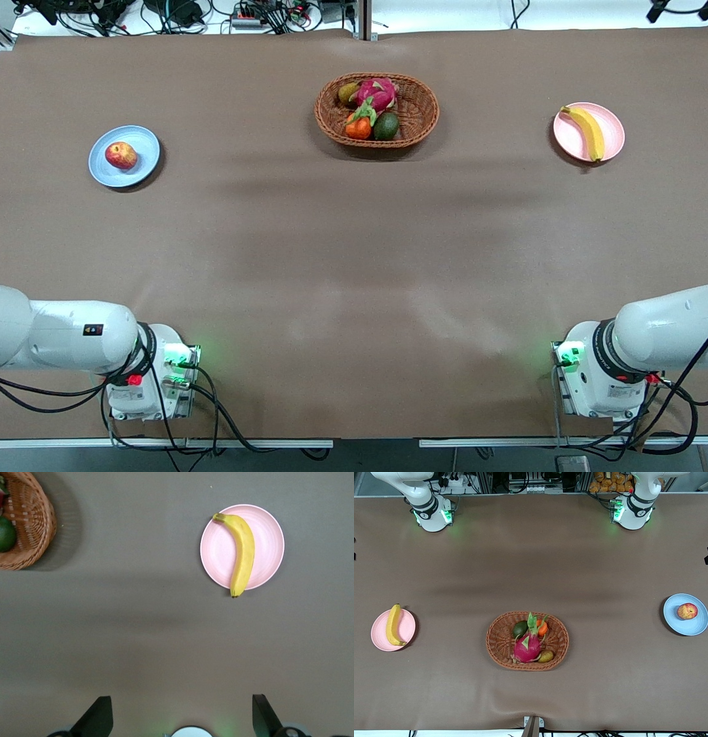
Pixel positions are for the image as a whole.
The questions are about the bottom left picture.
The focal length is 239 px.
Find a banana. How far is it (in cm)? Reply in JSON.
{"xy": [245, 553], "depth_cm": 54.3}
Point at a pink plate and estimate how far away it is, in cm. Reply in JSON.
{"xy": [271, 540], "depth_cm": 56.7}
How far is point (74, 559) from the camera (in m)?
0.61
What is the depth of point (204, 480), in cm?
54.6
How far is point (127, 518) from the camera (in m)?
0.57
